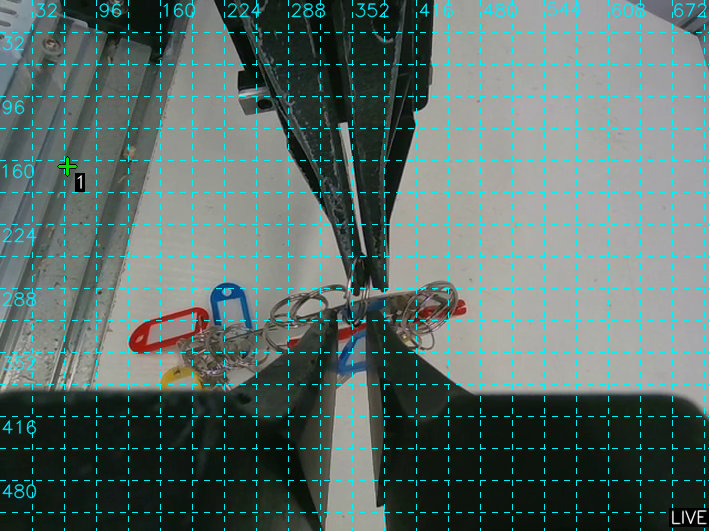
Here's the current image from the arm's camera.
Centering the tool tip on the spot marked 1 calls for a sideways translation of 7.1 in to the left.
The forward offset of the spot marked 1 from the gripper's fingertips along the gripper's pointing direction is 5.5 in.
